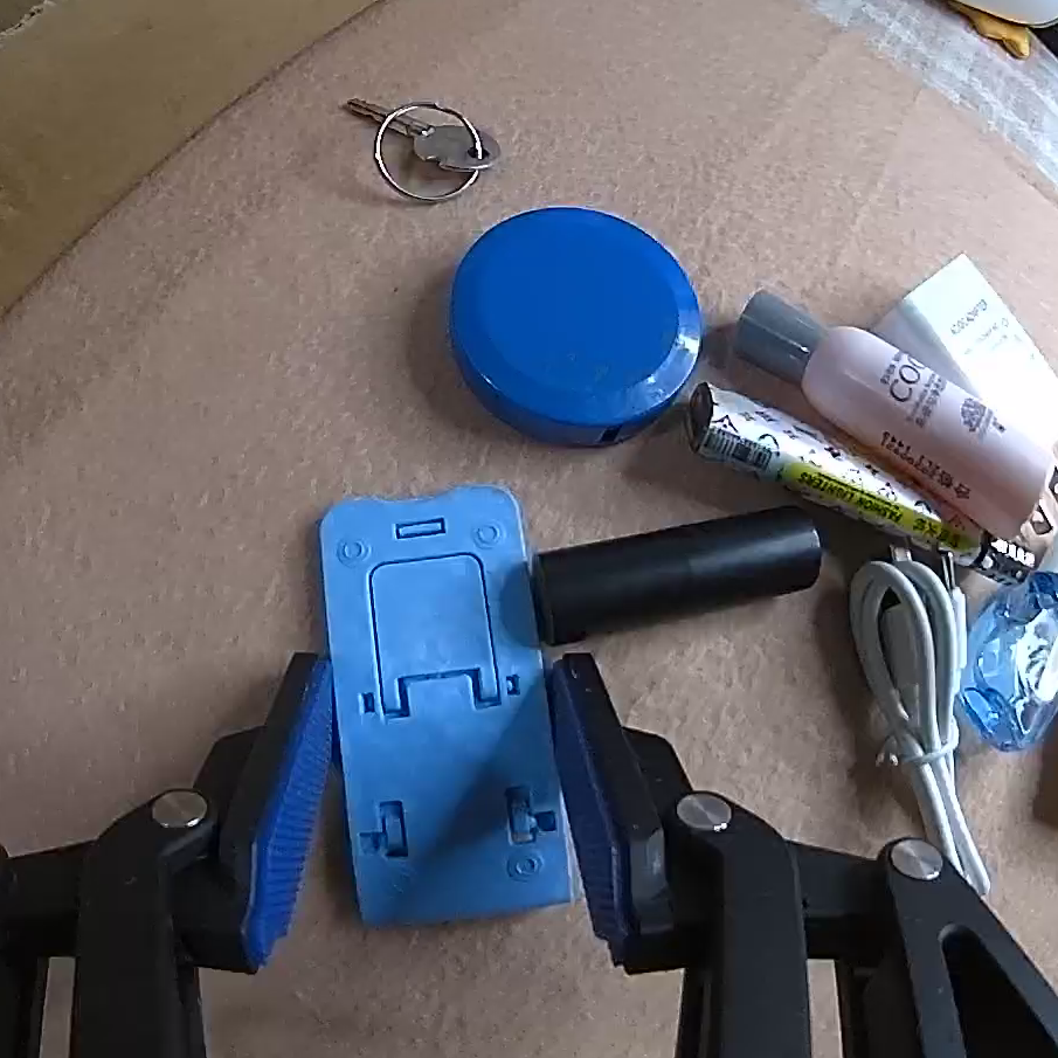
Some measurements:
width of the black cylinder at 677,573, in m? The black cylinder at 677,573: about 0.015 m.
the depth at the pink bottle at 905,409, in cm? That's 11.3 cm.
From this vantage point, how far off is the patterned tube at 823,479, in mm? It's roughly 118 mm from the lens.
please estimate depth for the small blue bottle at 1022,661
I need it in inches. Estimated at 4.3 in.
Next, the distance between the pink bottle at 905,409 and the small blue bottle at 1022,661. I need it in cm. They're about 6.1 cm apart.
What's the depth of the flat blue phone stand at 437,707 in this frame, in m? That's 0.118 m.
